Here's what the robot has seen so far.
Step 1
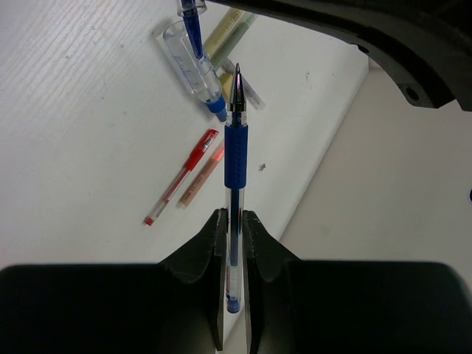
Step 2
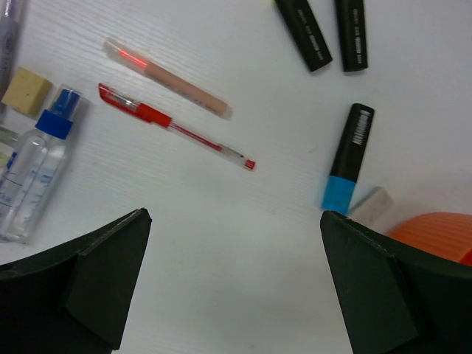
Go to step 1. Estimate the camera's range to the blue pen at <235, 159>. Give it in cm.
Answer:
12.9
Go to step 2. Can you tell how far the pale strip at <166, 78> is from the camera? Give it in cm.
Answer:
24.7
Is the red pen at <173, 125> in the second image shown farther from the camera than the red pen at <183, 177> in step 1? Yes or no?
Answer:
no
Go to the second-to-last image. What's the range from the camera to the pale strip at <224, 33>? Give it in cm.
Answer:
33.8
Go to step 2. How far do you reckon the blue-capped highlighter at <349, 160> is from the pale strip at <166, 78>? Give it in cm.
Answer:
17.9
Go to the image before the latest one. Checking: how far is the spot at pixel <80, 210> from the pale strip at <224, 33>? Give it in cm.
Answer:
25.0
